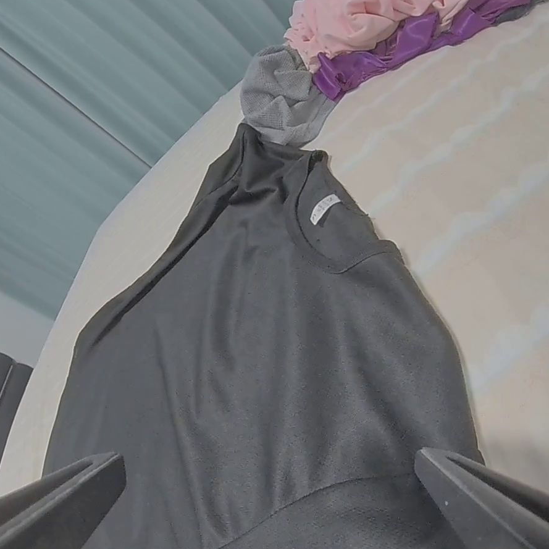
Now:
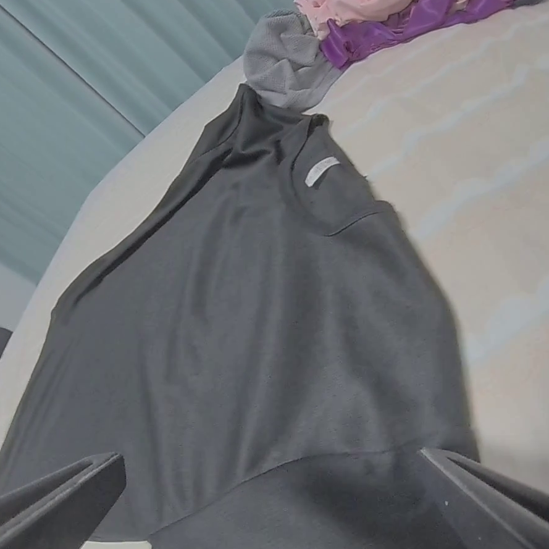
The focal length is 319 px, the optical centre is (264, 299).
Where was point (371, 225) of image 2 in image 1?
[376, 264]
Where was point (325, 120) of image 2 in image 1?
[324, 156]
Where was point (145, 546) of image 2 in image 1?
out of view
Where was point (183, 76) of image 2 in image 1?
[181, 108]
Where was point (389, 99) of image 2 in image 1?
[384, 131]
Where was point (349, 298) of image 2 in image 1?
[361, 335]
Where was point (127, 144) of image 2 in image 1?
[134, 175]
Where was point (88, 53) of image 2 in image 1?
[86, 91]
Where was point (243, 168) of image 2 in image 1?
[249, 205]
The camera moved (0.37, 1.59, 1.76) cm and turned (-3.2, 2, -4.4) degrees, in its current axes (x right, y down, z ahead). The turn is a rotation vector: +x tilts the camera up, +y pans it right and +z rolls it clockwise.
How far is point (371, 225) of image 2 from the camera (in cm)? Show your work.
Match in image 1: (376, 264)
Lens distortion: small
Without the rotation = (376, 264) rotated by (3.2, -2, 4.4) degrees = (367, 255)
Disparity in y = 255 − 225 = 30 px
Pixels from centre = 255 − 299 = -44 px
Depth = (focal length × move down − pixels from centre × move ahead) / disparity = (319 × 1.59 − (-44) × 1.76) / 30 = (507.21 − (-77.44)) / 30 = 584.65 / 30 = 19.5 cm
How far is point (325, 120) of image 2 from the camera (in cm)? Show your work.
Match in image 1: (324, 156)
Lens distortion: too large to triangulate
Estimated depth ≈ 29.5 cm
